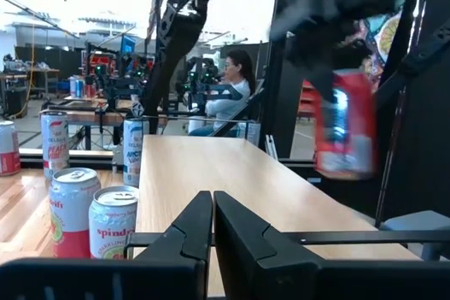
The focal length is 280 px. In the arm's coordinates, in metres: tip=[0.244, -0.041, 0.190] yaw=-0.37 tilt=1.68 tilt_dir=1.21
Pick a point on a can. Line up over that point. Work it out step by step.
Can: pixel (345, 124)
Spot straight below the gripper: below the picture
Gap right in the picture ≈ 0.166 m
Gap up in the picture ≈ 0.210 m
Picture right, in the arm's axes = (cos(yaw), sin(yaw)) = (cos(-0.37), sin(-0.37)) = (0.932, -0.362)
Picture up, in the arm's axes = (-sin(yaw), cos(yaw)) = (0.362, 0.932)
Move = gap right × picture right + gap up × picture up = 0.166 × (0.932, -0.362) + 0.210 × (0.362, 0.932) = (0.231, 0.136) m
Goal = tip + move = (0.244, -0.041) + (0.231, 0.136) = (0.475, 0.095) m
Length of the move = √(0.231² + 0.136²) = 0.268 m
Lined up before moving (within 0.02 m)? 0.268 ≥ 0.02, so no
